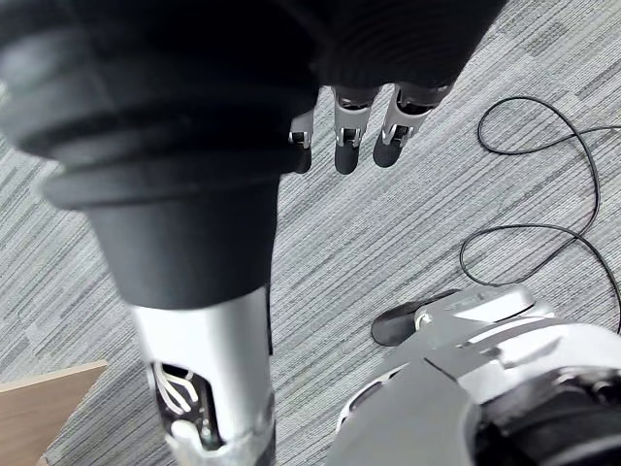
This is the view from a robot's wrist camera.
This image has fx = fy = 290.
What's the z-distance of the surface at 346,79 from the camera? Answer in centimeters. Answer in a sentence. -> The surface at 346,79 sits 6.3 centimeters from the camera.
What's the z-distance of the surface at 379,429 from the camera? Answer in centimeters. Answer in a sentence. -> The surface at 379,429 sits 11.7 centimeters from the camera.
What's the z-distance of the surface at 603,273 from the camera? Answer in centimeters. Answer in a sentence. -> The surface at 603,273 sits 50.2 centimeters from the camera.
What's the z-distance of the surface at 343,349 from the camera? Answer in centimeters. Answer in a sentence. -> The surface at 343,349 sits 60.4 centimeters from the camera.
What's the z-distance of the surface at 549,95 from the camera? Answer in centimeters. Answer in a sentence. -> The surface at 549,95 sits 55.4 centimeters from the camera.
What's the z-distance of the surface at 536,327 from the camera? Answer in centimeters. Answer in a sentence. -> The surface at 536,327 sits 13.5 centimeters from the camera.
